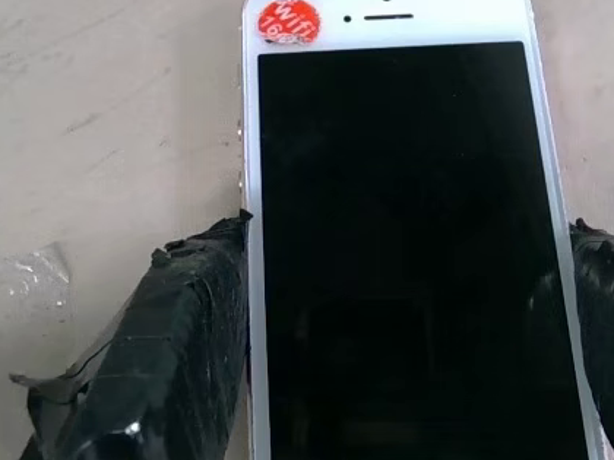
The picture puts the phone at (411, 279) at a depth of 10cm.
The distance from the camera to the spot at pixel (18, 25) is 12cm.
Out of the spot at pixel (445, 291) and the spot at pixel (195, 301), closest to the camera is the spot at pixel (195, 301).
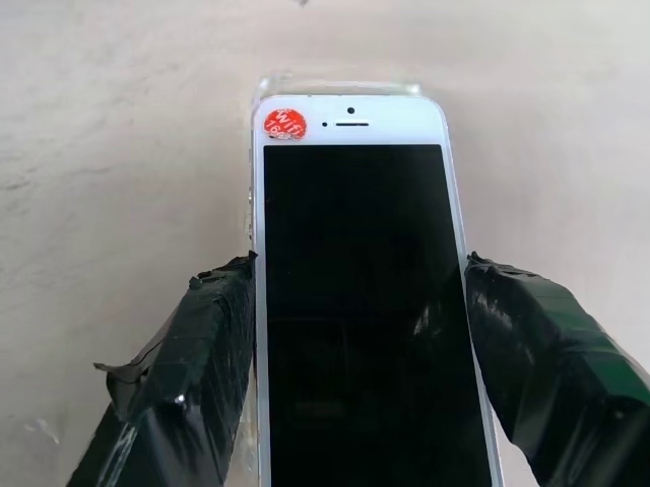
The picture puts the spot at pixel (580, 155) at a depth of 13cm.
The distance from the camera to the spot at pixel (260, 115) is 11cm.
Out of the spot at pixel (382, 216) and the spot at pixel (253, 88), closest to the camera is the spot at pixel (382, 216).
